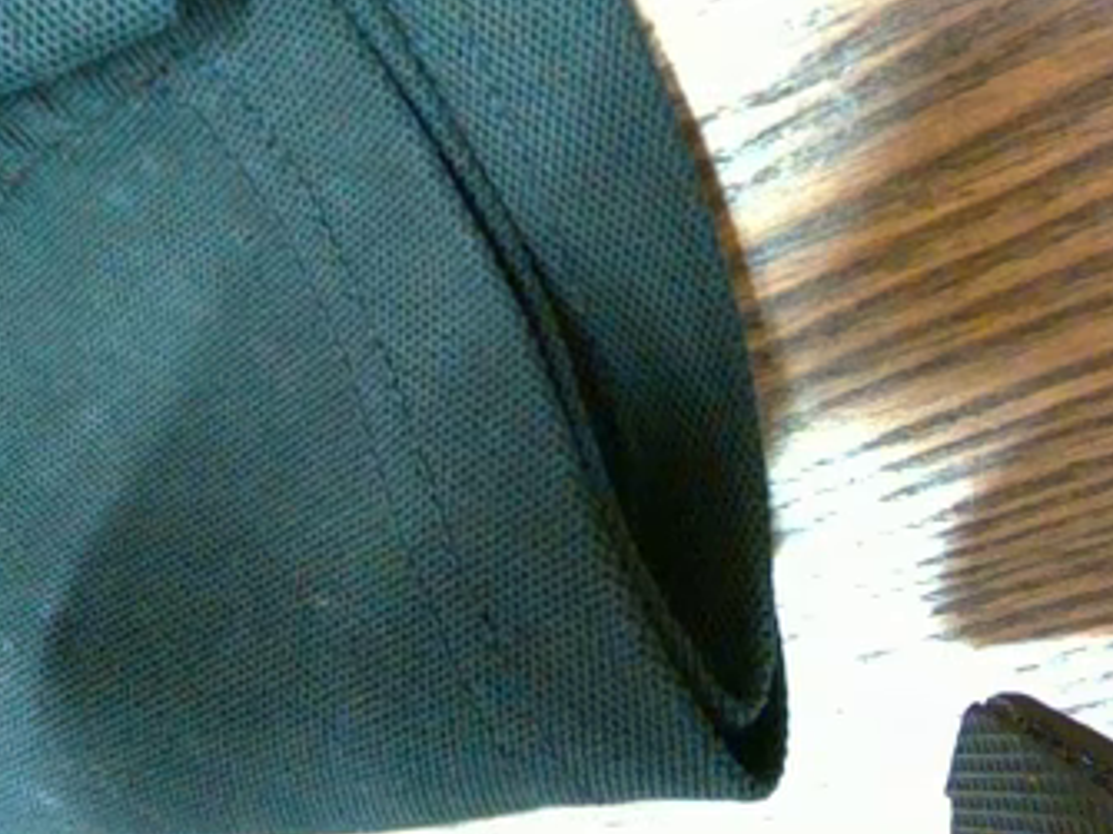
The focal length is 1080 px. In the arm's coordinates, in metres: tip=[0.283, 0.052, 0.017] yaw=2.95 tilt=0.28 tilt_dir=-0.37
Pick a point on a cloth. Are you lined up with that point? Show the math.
Cloth: at (68, 330)
Spot straight below the gripper: (481, 660)
Error right in the image ≈ -0.051 m
Error up in the image ≈ 0.026 m
Image right, in the arm's axes = (cos(yaw), sin(yaw)) = (cos(2.95), sin(2.95)) = (-0.982, 0.190)
Image up, in the arm's axes = (-sin(yaw), cos(yaw)) = (-0.190, -0.982)
Move = error right * image right + error up * image up = -0.051 * (-0.982, 0.190) + 0.026 * (-0.190, -0.982) = (0.045, -0.035) m
New position = tip + move = (0.283, 0.052) + (0.045, -0.035) = (0.328, 0.017) m
Distance to move = sqrt(0.045^2 + (-0.035)^2) = 0.057 m
Lined up (within 0.02 m)? 0.057 >= 0.02, so no
